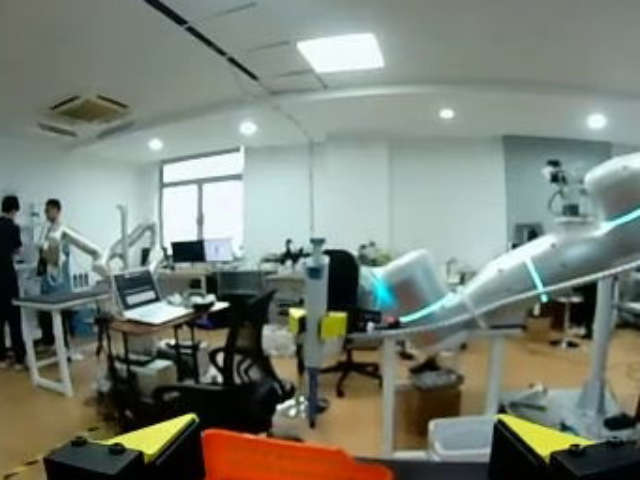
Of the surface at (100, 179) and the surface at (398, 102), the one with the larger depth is the surface at (100, 179).
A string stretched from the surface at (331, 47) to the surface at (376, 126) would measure 2.11 m.
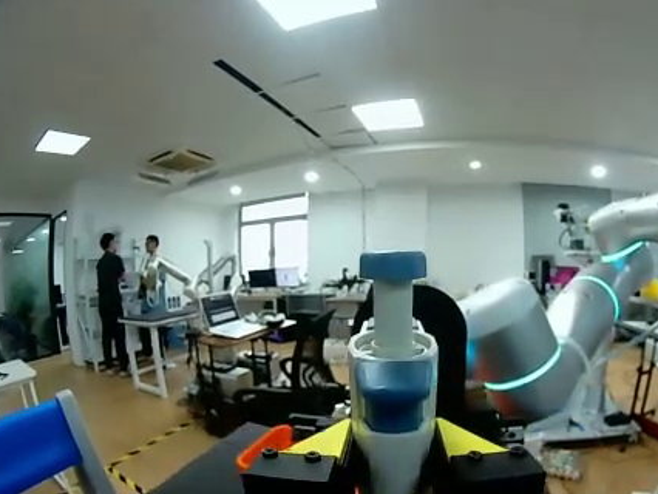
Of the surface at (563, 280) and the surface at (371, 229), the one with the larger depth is the surface at (371, 229).
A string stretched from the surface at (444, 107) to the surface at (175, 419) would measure 3.62 m.
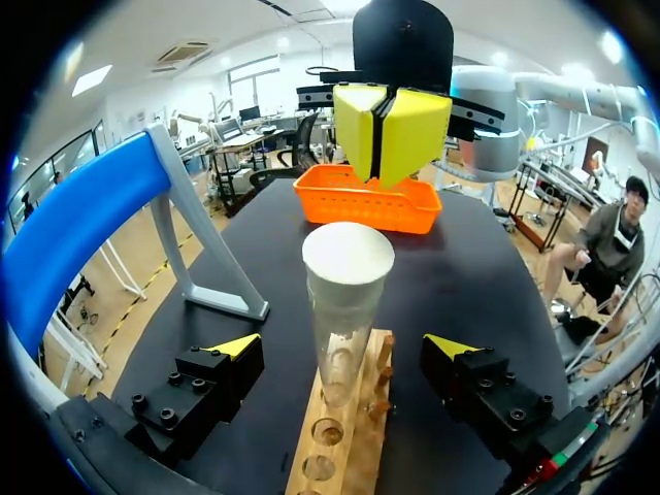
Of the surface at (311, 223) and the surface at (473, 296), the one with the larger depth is the surface at (311, 223).
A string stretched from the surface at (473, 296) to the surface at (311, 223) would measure 0.35 m.
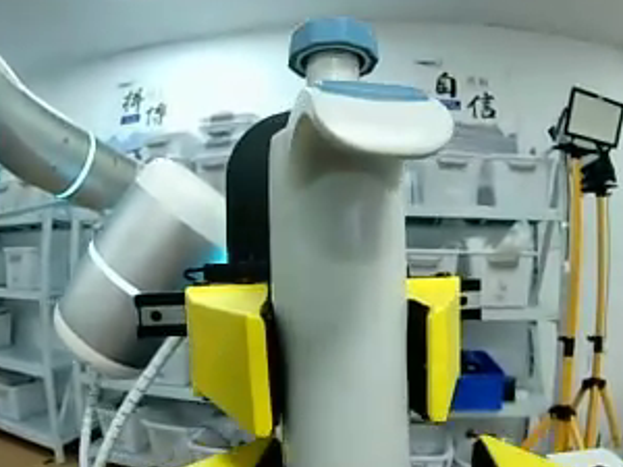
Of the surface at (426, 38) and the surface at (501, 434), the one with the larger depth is the surface at (426, 38).
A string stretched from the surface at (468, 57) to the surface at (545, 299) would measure 1.46 m.
